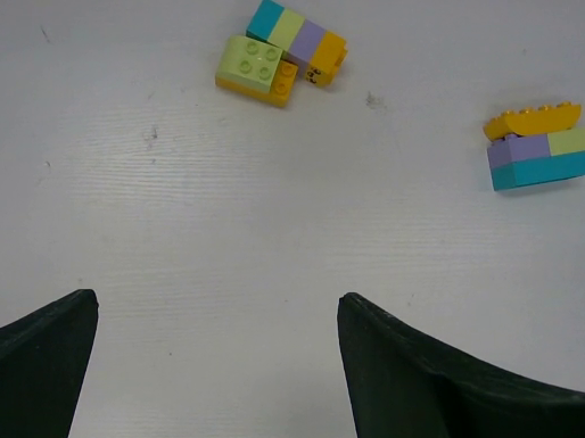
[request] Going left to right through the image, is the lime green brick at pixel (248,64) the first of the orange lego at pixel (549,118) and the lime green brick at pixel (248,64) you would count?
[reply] yes
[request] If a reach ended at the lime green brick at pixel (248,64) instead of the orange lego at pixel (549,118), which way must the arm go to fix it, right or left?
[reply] right
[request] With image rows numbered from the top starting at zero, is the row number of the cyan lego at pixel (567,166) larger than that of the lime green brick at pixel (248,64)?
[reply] yes
